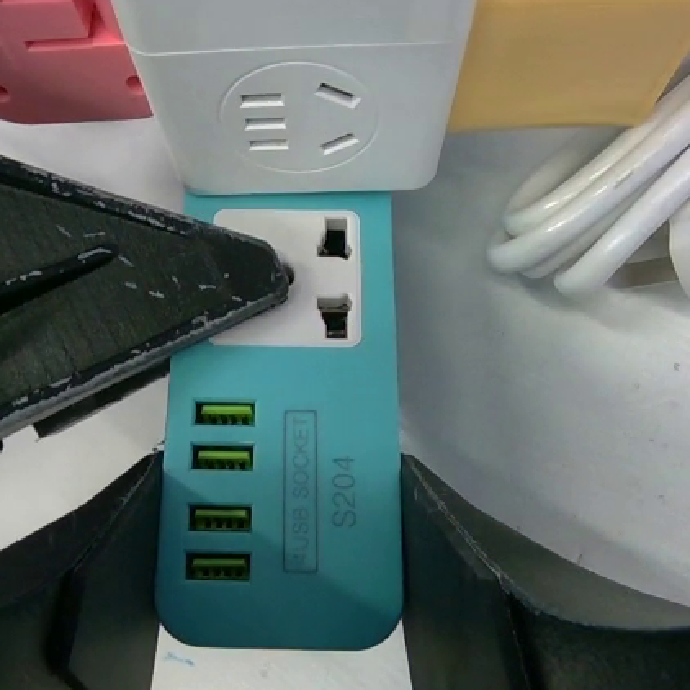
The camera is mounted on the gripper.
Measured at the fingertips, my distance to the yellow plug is ten centimetres.
